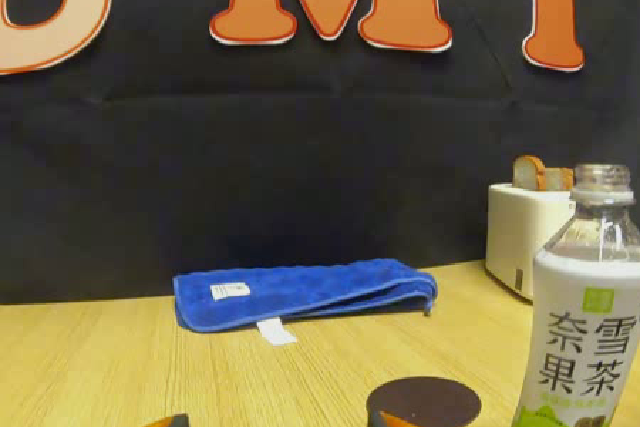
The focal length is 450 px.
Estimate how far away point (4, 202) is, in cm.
60.5
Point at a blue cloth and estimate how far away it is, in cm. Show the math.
Pixel: (295, 292)
Edges: (175, 305), (434, 281)
Size in pixels = √((434 − 175)² + (305 − 281)²) = 260 px
Real size ≈ 35.5 cm
Depth = focal length × real size ÷ size in pixels = 450 × 35.5 ÷ 260 = 61.4 cm
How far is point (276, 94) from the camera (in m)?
0.62
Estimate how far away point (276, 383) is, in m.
0.42
